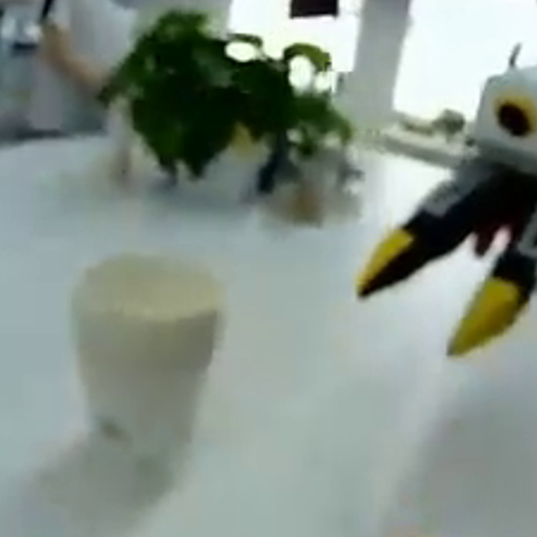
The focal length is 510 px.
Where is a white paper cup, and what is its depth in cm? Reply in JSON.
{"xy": [144, 309], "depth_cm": 22.1}
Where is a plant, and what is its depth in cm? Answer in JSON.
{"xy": [196, 87], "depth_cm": 64.1}
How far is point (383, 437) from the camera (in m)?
0.336
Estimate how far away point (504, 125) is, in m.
0.247
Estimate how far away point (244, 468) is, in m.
0.294
